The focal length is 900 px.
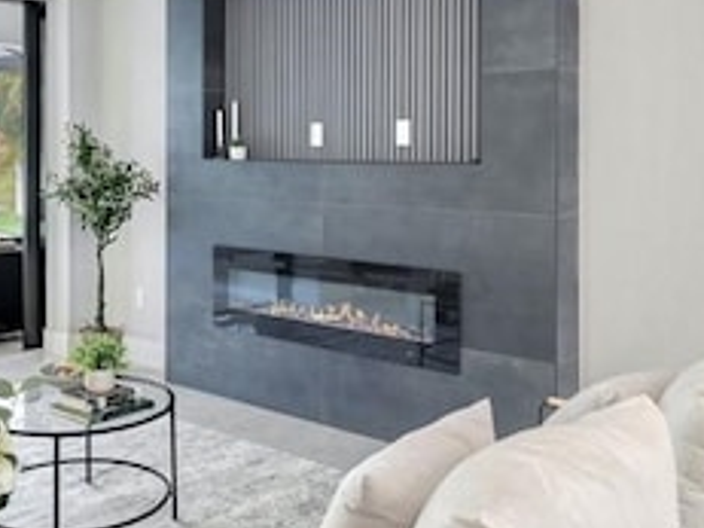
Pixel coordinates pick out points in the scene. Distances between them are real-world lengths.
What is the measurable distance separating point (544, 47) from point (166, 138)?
2.60m

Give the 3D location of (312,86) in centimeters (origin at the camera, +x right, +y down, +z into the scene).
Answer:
(-23, -98, 487)

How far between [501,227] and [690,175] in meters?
0.78

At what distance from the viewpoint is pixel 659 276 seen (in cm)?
384

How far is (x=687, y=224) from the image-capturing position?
376 cm

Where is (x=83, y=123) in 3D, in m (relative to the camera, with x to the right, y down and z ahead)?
(-1.83, -0.96, 5.87)

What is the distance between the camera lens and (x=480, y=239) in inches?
162

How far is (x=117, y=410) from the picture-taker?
10.8 ft

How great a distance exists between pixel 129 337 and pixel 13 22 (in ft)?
11.5

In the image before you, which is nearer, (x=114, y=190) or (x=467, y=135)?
(x=467, y=135)

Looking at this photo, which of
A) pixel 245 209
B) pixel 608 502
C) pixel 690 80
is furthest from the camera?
pixel 245 209

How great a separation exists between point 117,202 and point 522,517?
14.1ft

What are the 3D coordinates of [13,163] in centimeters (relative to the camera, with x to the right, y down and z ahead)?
(-272, -81, 688)

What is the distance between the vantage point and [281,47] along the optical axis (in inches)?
195

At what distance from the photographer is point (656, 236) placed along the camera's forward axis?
3.83m

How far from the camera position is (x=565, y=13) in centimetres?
382

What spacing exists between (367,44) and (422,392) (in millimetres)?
1762

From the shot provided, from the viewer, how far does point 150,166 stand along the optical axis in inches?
225

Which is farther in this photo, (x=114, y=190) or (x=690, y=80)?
(x=114, y=190)

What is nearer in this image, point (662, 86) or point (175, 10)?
point (662, 86)

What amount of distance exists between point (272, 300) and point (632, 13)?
7.71 ft

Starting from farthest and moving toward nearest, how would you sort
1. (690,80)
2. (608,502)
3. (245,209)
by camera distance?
1. (245,209)
2. (690,80)
3. (608,502)

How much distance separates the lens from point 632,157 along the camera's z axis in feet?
12.6
